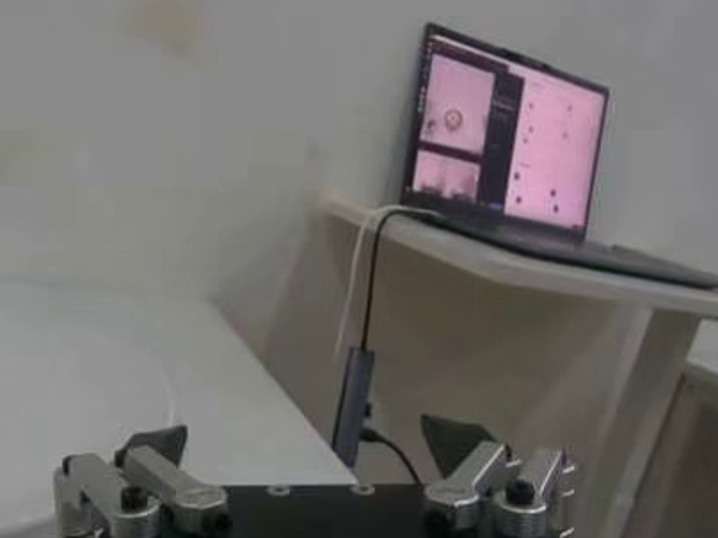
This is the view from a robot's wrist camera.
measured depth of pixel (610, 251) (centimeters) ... 85.5
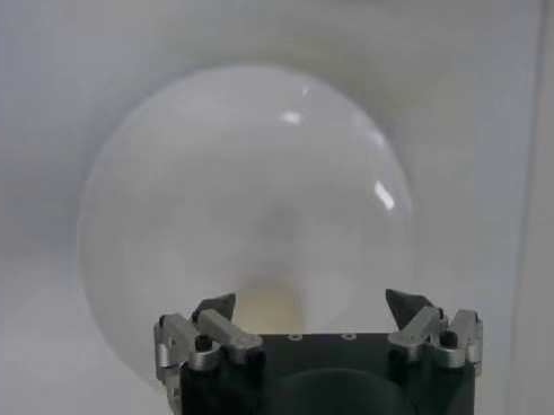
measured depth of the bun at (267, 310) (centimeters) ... 36.2
